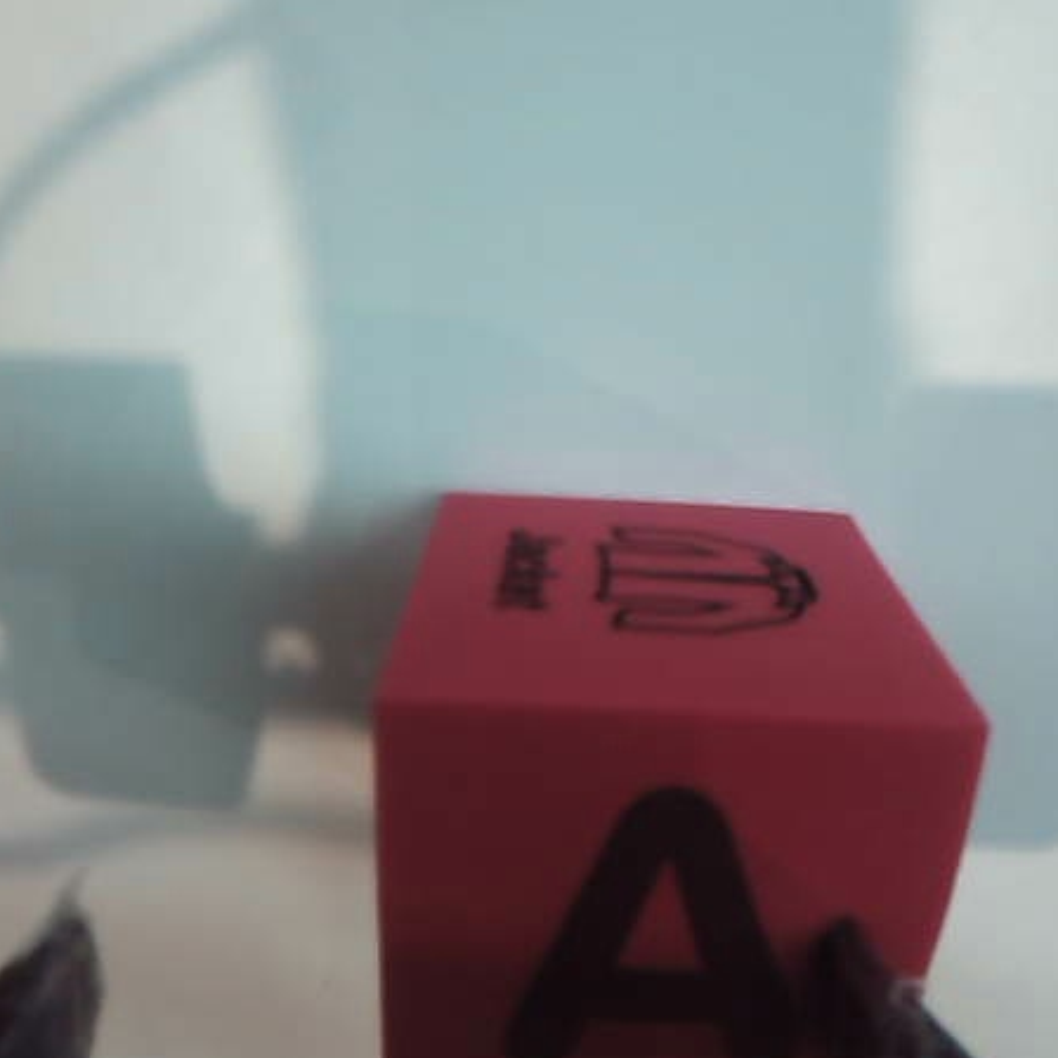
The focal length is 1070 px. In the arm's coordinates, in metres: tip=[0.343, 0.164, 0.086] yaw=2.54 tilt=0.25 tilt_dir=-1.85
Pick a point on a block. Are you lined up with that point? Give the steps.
Block: at (674, 787)
Spot straight below the gripper: (458, 932)
Gap right in the picture: about 0.019 m
Gap up in the picture: about 0.017 m
Picture right, in the arm's axes = (cos(yaw), sin(yaw)) = (cos(2.54), sin(2.54)) = (-0.824, 0.566)
Picture up, in the arm's axes = (-sin(yaw), cos(yaw)) = (-0.566, -0.824)
Move = gap right * picture right + gap up * picture up = 0.019 * (-0.824, 0.566) + 0.017 * (-0.566, -0.824) = (-0.025, -0.003) m
New position = tip + move = (0.343, 0.164) + (-0.025, -0.003) = (0.318, 0.161) m
Distance to move = sqrt((-0.025)^2 + (-0.003)^2) = 0.025 m
Lined up (within 0.02 m)? 0.025 >= 0.02, so no
